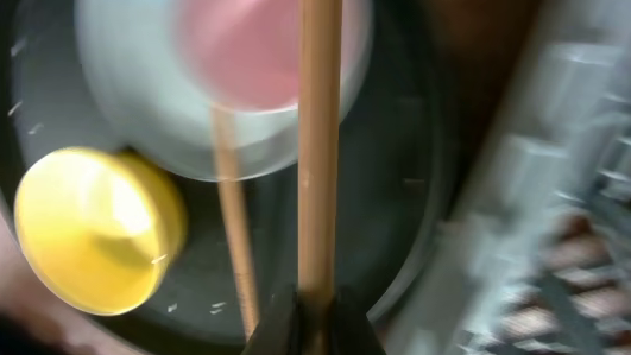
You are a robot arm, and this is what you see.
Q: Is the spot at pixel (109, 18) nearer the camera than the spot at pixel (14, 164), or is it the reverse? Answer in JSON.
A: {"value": "spot at pixel (109, 18)"}
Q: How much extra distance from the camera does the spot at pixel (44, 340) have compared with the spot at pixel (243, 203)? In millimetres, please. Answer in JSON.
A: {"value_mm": 99}
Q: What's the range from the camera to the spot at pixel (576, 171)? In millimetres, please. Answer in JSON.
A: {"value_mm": 211}
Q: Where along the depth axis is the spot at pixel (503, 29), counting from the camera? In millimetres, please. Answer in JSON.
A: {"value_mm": 214}
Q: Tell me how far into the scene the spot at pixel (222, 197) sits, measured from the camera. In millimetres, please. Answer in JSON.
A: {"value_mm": 282}
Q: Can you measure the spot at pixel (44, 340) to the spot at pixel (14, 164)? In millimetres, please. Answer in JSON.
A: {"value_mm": 183}
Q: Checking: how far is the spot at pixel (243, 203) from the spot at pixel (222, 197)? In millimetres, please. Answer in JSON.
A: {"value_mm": 16}
